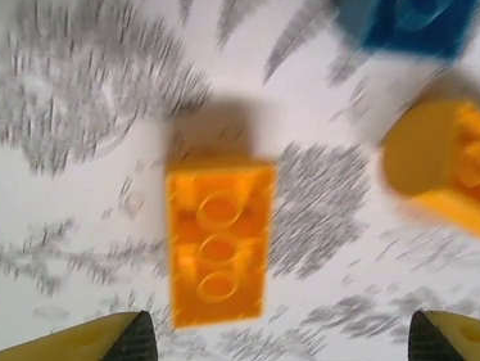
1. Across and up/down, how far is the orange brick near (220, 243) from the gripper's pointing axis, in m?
Move 0.018 m left and 0.023 m down.
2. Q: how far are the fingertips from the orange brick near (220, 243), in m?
Close to 0.066 m.
